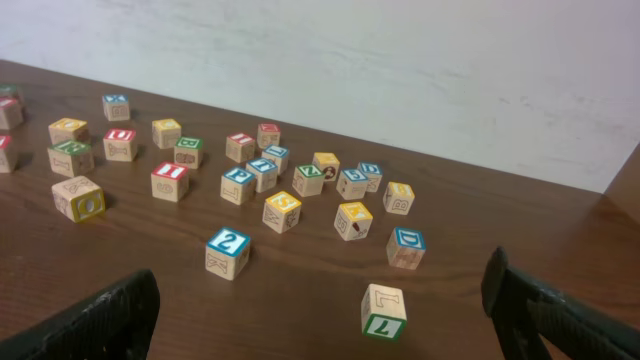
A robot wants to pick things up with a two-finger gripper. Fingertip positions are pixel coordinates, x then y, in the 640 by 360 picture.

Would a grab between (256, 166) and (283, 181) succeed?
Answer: No

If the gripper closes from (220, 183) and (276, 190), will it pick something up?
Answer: Yes

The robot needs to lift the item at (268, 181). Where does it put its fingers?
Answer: [[218, 184], [256, 203]]

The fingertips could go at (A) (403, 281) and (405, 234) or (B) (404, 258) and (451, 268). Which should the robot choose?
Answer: A

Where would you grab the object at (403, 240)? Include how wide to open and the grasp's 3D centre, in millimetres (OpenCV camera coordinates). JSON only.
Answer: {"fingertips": [[378, 250], [424, 257]], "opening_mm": 54, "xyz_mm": [94, 84, 359]}

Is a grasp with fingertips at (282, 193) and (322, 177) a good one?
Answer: No

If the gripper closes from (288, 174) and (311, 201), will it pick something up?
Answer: Yes

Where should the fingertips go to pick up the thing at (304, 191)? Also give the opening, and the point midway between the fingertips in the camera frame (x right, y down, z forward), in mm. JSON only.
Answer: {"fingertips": [[289, 177], [325, 194]], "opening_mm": 56, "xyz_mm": [-13, 10, 435]}

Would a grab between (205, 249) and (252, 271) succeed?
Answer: Yes

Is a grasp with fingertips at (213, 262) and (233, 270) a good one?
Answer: No

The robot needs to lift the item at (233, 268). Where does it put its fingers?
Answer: [[195, 245], [260, 279]]

